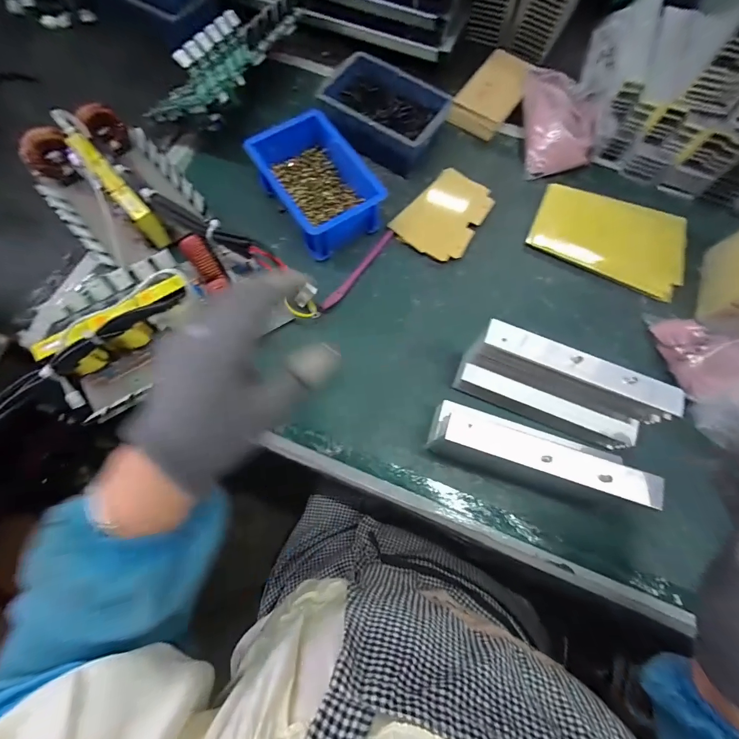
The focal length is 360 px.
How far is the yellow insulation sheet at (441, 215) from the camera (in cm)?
43.2
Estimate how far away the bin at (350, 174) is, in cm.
40.9
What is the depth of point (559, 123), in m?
0.434
